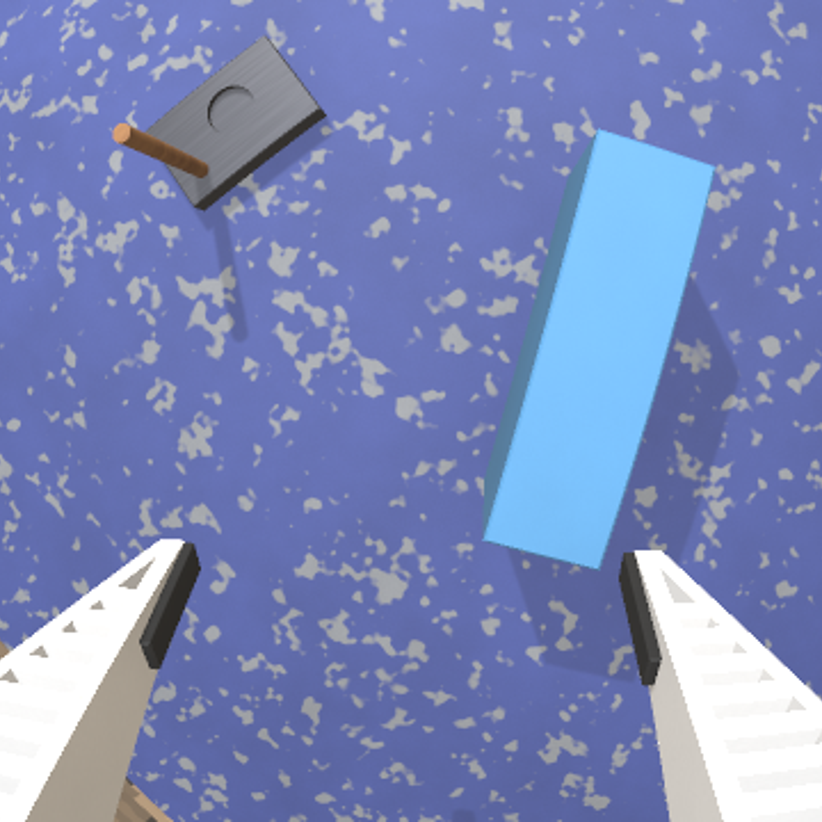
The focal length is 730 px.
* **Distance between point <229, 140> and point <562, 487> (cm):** 17.8
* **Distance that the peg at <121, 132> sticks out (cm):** 6.6
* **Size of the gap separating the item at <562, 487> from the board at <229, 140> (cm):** 9.6
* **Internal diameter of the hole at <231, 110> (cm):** 2.0
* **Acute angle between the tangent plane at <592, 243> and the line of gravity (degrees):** 90
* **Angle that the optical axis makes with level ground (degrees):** 80
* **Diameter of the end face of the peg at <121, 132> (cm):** 0.6
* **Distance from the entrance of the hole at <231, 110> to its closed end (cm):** 0.3
